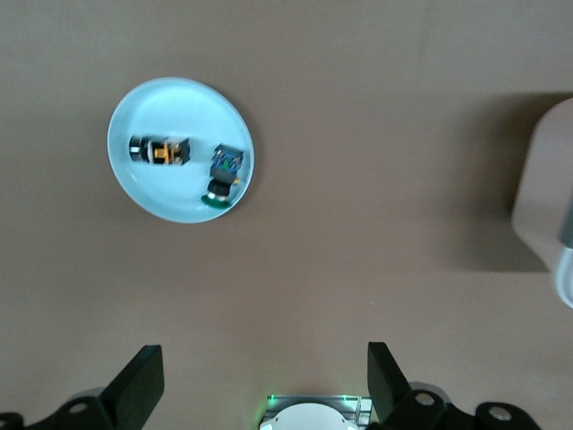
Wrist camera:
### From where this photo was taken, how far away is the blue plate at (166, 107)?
17 inches

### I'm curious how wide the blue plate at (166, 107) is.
7 inches

